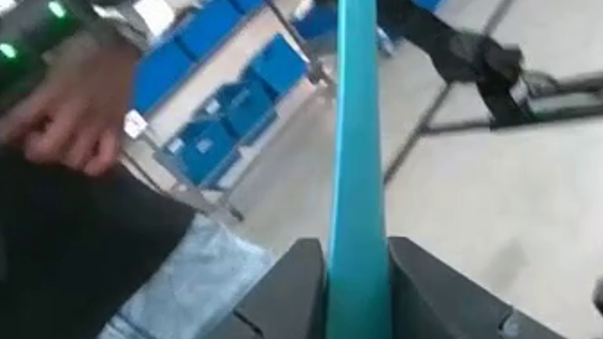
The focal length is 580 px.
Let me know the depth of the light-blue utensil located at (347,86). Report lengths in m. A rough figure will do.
0.1 m
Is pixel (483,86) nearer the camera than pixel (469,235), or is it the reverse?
pixel (483,86)
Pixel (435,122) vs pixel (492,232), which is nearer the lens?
pixel (492,232)
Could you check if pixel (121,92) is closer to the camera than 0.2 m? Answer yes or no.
no
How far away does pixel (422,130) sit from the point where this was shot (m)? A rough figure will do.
3.1 m
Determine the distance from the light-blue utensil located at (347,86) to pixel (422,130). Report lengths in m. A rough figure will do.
3.0 m
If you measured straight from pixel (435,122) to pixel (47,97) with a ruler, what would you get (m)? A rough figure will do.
2.6 m
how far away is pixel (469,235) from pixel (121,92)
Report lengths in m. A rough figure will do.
1.9 m
